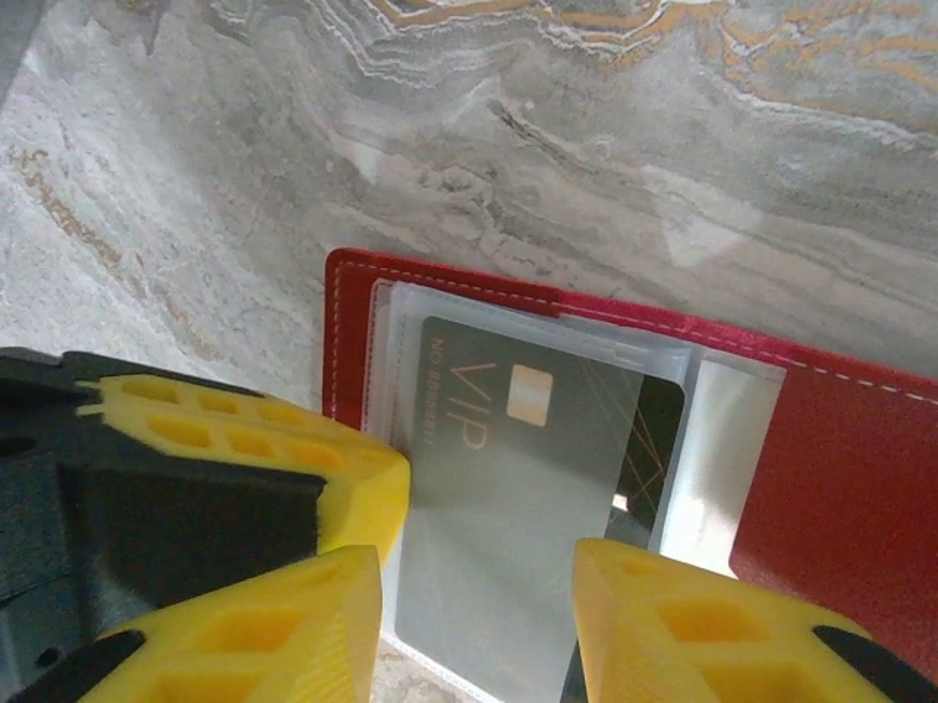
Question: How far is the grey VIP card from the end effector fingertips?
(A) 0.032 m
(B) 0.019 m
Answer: A

